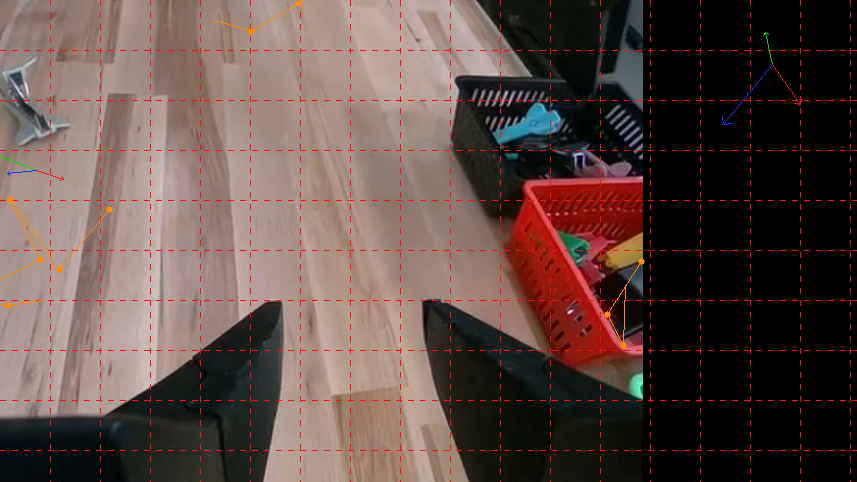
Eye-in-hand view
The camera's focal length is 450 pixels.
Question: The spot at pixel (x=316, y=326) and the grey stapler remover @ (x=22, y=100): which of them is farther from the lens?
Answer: The grey stapler remover @ (x=22, y=100)

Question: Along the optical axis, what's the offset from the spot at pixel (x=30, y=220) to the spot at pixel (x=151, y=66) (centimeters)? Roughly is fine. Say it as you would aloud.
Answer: Eleven centimetres

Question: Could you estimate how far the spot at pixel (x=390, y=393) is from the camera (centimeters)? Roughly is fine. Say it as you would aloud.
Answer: Twenty-four centimetres

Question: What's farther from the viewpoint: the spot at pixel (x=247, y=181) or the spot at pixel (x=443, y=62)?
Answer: The spot at pixel (x=443, y=62)

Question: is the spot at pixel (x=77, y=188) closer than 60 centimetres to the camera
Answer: Yep

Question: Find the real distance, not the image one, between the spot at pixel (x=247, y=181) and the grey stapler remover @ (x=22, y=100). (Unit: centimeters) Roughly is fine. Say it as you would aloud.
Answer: Seventeen centimetres

